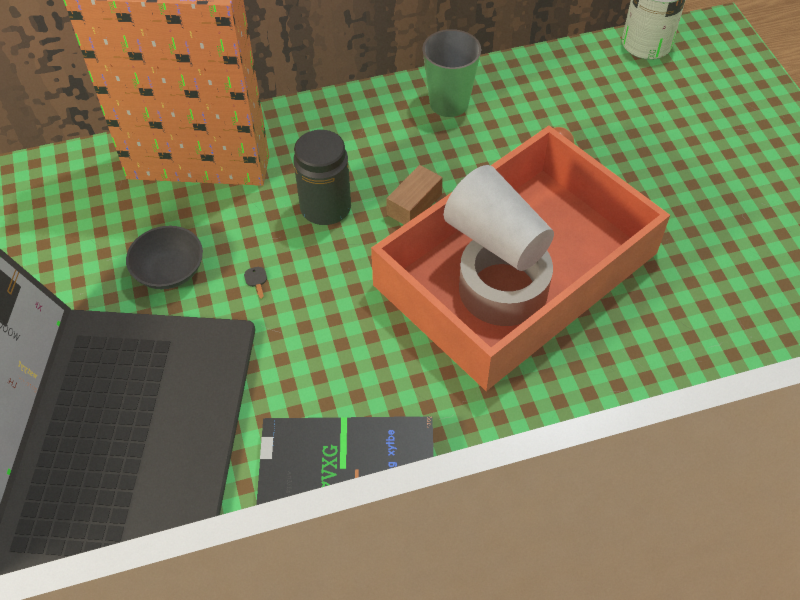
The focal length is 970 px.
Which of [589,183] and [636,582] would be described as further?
[589,183]

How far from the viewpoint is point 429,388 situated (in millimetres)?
1115

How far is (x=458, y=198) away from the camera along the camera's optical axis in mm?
1123

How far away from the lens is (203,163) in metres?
1.263

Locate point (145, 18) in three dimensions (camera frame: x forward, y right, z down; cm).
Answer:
(107.4, -28.1, -31.1)

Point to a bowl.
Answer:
[164, 257]

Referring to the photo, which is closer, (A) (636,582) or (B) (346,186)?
(A) (636,582)

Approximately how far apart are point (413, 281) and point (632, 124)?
0.453 metres

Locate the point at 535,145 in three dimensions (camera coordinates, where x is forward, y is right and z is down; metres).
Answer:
(1.239, 0.173, -0.197)

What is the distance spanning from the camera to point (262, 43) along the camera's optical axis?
1631 mm

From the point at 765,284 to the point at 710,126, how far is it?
271 millimetres

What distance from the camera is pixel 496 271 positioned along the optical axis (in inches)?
47.46

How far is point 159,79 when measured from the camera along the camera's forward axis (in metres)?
1.147

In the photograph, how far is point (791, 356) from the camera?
113.6 cm

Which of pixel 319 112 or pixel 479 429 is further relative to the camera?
pixel 319 112

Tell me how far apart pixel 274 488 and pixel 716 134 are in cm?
78.0

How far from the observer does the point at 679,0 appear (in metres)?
1.344

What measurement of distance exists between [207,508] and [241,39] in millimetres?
526
